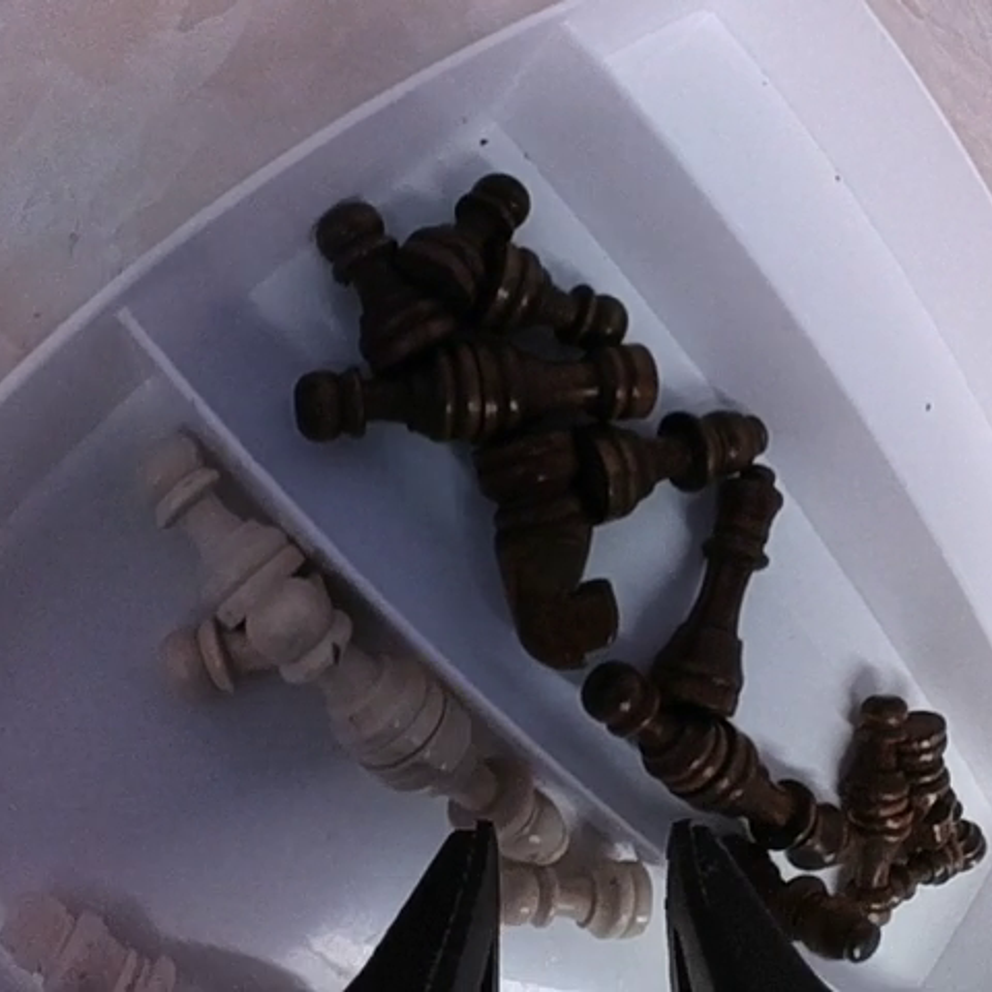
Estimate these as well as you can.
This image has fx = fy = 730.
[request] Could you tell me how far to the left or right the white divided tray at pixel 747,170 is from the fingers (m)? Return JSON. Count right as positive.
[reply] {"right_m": 0.039}
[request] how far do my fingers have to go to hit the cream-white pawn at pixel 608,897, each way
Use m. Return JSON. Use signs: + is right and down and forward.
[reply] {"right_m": 0.005, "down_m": 0.029, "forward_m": 0.012}
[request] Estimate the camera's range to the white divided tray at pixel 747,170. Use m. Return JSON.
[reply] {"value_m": 0.154}
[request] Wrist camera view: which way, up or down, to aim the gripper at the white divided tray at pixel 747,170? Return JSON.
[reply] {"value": "up"}
